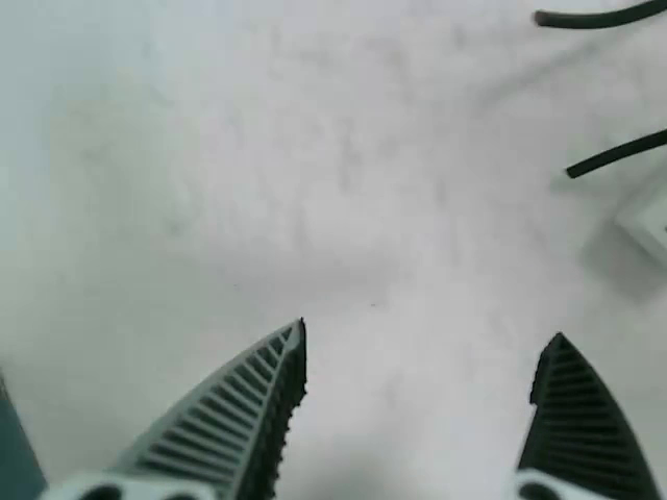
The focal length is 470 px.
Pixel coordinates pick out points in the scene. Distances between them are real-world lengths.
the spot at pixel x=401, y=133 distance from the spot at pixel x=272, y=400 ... 11.5cm
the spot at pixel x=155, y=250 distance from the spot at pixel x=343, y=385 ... 9.6cm
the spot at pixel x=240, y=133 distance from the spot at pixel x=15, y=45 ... 11.3cm
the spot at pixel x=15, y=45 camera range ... 20.6cm
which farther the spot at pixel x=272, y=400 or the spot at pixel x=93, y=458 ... the spot at pixel x=93, y=458
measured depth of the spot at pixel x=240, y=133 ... 18.9cm
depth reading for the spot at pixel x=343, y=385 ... 18.5cm
